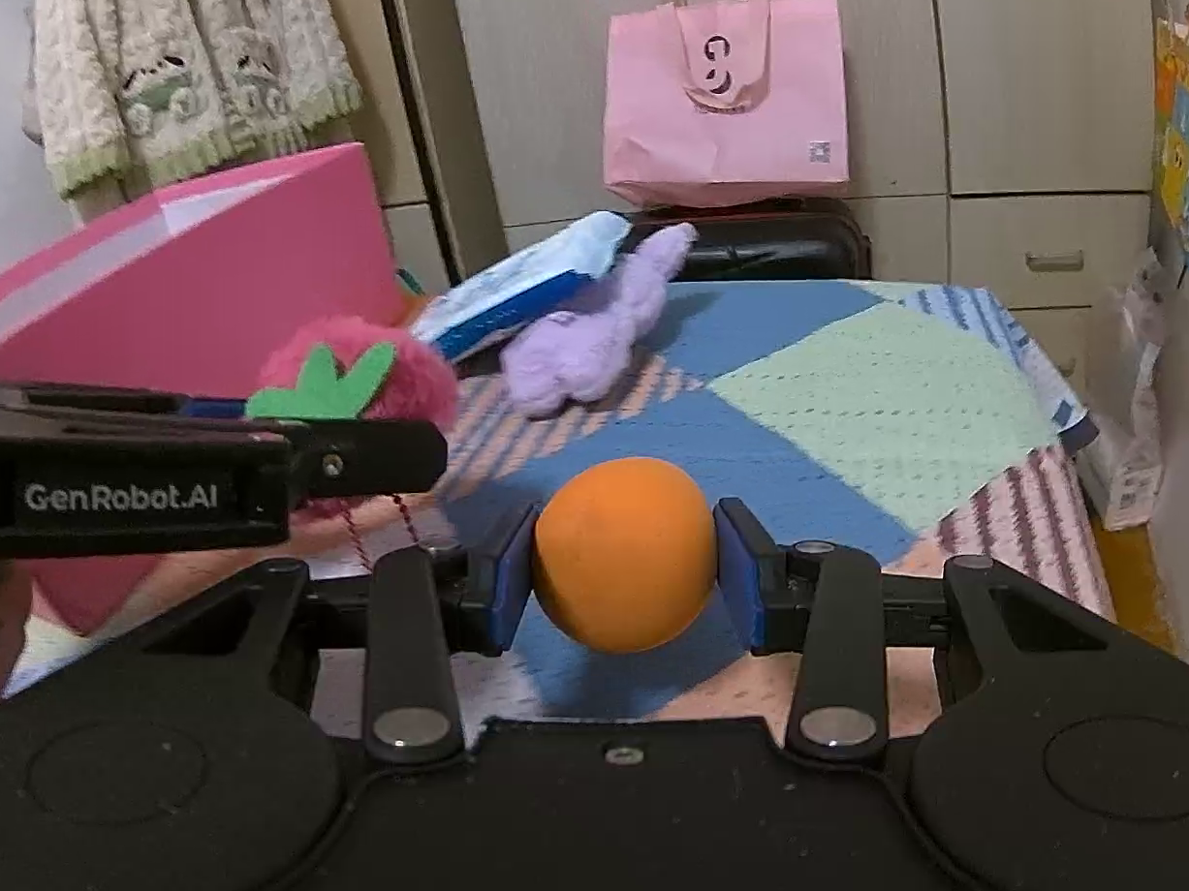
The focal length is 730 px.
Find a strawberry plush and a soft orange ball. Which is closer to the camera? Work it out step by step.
Strawberry plush: pixel (365, 368), depth ≈ 17.2 cm
Soft orange ball: pixel (624, 568), depth ≈ 12.3 cm
Depths: 12.3 < 17.2
Answer: soft orange ball
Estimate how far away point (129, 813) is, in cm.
3.7
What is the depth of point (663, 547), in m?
0.125
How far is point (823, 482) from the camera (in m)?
0.232
